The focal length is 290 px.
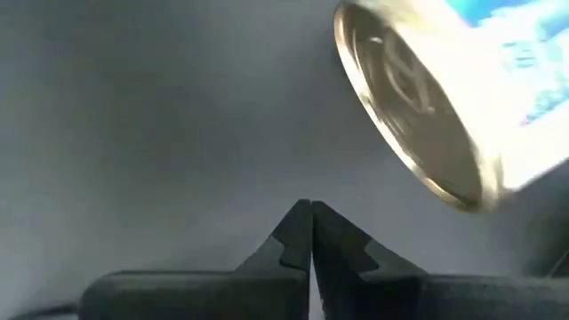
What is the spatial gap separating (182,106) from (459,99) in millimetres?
131

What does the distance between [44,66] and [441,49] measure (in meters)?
0.190

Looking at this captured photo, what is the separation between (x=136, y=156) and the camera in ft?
0.544

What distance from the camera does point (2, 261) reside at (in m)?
0.196

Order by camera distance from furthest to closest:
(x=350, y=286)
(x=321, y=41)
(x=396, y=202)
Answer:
(x=396, y=202) > (x=321, y=41) > (x=350, y=286)

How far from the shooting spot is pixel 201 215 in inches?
6.88

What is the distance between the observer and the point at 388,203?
6.46 inches

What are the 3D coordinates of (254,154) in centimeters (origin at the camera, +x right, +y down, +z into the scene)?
(-1.7, -0.4, 16.1)

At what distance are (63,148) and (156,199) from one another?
61mm

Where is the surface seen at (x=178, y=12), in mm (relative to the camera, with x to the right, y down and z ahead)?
(-53, -73, 141)

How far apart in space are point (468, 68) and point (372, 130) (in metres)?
0.088

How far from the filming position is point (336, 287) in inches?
2.86

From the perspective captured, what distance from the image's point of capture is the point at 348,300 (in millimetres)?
64

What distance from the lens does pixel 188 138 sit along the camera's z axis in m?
0.160

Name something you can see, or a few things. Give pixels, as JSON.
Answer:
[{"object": "blue-labelled tin", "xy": [418, 107]}]

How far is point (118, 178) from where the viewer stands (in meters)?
0.171

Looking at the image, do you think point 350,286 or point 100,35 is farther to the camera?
point 100,35

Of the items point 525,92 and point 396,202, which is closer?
point 525,92
